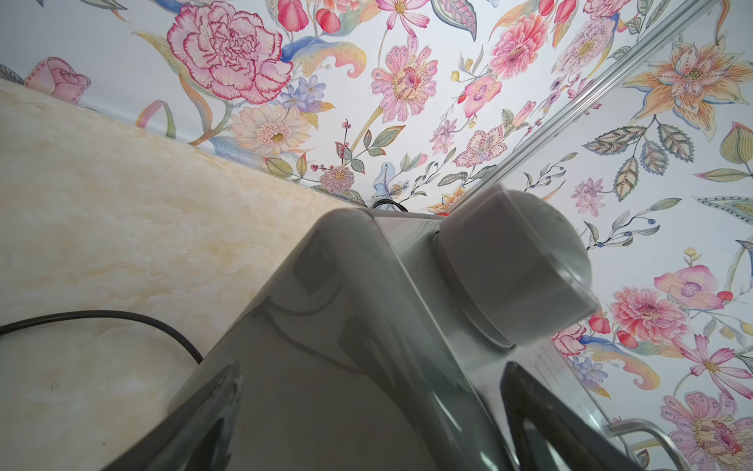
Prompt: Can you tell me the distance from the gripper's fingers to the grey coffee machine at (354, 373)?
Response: approx 7 mm

